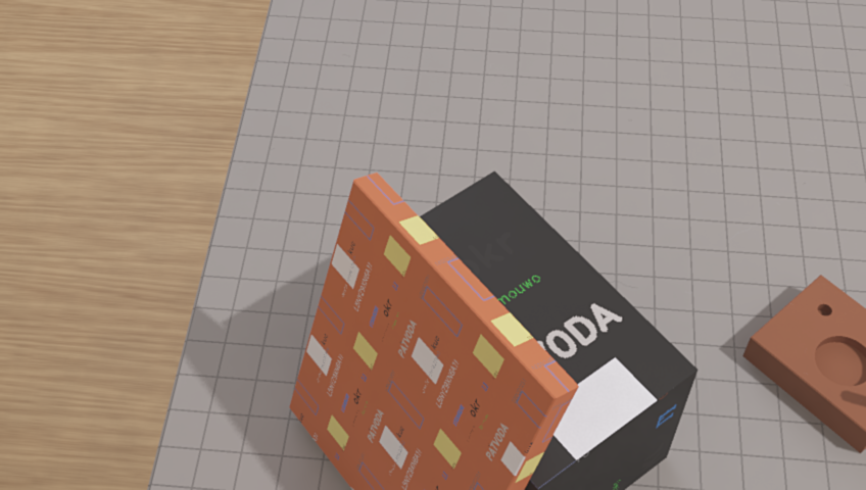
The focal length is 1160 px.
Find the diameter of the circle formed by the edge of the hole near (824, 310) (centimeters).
0.7
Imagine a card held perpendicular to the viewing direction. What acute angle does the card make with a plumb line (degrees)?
55
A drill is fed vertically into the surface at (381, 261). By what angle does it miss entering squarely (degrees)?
70
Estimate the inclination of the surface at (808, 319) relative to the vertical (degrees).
90
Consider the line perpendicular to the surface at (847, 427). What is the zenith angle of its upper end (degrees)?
90
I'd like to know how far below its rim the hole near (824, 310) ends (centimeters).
0.5
